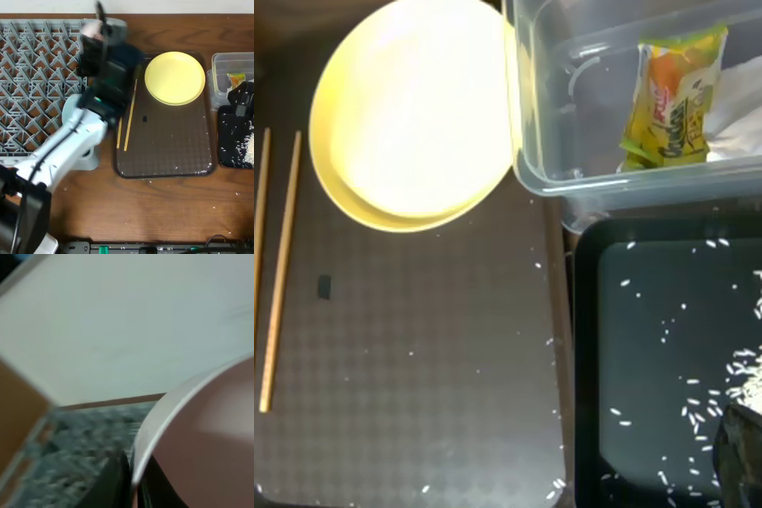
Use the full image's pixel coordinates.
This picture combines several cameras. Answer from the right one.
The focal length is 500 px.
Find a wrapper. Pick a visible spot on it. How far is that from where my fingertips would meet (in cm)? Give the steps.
Where the fingertips would meet: at (461, 447), depth: about 9.5 cm
Wrapper: at (675, 91), depth: about 27.9 cm
Forward = object depth - fingertip depth = 27.9 - 9.5 = 18.4 cm
Right of the fingertips: about 12.0 cm
Down from the fingertips: about -13.2 cm
Distance = sqrt(forward^2 + right^2 + down^2) = sqrt(18.4^2 + 12.0^2 + (-13.2)^2) = 25.6 cm
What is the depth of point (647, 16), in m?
0.305
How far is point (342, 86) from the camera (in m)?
0.407
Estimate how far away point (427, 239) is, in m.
0.378
